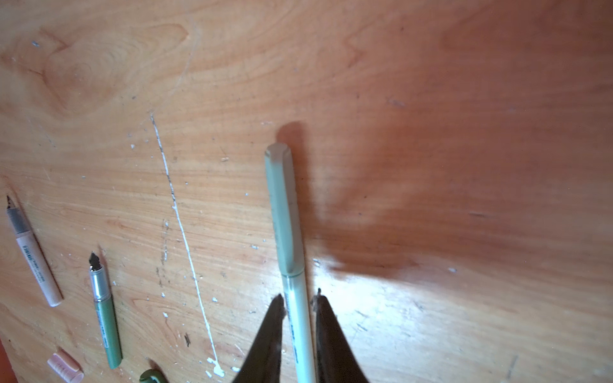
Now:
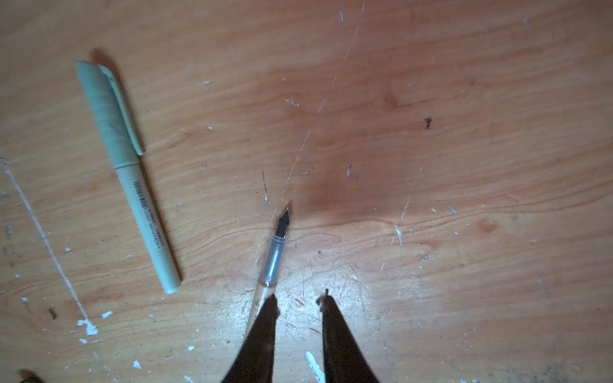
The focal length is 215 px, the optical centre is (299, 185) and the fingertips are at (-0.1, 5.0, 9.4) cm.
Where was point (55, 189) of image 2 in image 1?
[218, 244]
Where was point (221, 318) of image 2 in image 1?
out of view
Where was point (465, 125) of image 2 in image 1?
out of view
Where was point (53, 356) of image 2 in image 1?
[179, 368]
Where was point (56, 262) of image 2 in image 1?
[200, 303]
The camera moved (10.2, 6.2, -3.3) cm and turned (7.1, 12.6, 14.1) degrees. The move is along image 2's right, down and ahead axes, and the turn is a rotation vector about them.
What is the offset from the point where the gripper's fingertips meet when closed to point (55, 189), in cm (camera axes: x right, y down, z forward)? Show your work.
Match in image 1: (218, 244)
Lens distortion: small
Corrected for the turn = (218, 244) rotated by (-7.1, -12.6, -14.1) degrees = (177, 310)
Parallax in x = 177 − 55 = 122 px
Pixels from centre = 177 − 299 = -122 px
Depth = (focal length × move right − pixels from centre × move ahead) / parallax = (215 × 10.2 − (-122) × (-3.3)) / 122 = (2193 − 402.6) / 122 = 1790.4 / 122 = 14.7 cm
Right of the camera = (x − centre x) × depth / focal length = (55 − 299) × 14.7 / 215 = -16.7 cm
Down from the camera = (y − centre y) × depth / focal length = (189 − 185) × 14.7 / 215 = 0.3 cm
Offset = (right, down, depth) − fingertips = (-16.7, 0.3, 14.7) − (-0.1, 5.0, 9.4) = (-16.6, -4.7, 5.3) cm
Between the fingers? no
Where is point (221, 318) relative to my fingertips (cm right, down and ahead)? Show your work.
Match in image 1: out of view, so can't triangulate
Depth ≈ 14.9 cm
Right of the camera ≈ -5.5 cm
Down from the camera ≈ 8.7 cm
Offset = (right, down, depth) − fingertips = (-5.5, 8.7, 14.9) − (-0.1, 5.0, 9.4) = (-5.4, 3.7, 5.5) cm
Between the fingers? no
